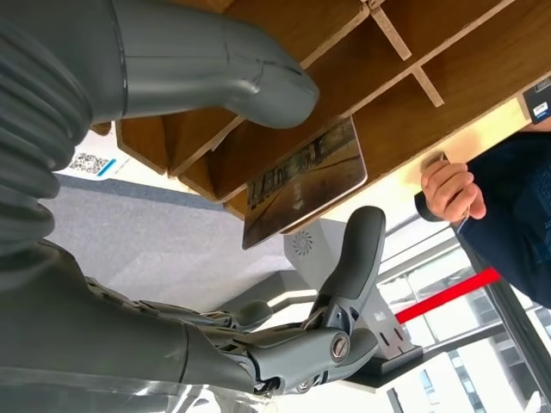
1. Can you tell how far the point at (244,148) is from the camera?
15.8 centimeters
2. How far into the scene is the point at (196,156), counting from the camera?
14.7 centimeters
3. Between the point at (89,262) and the point at (84,159), which is nearer the lens?
the point at (84,159)
4. Need depth of the point at (210,155) from the camera.
16.7 centimeters
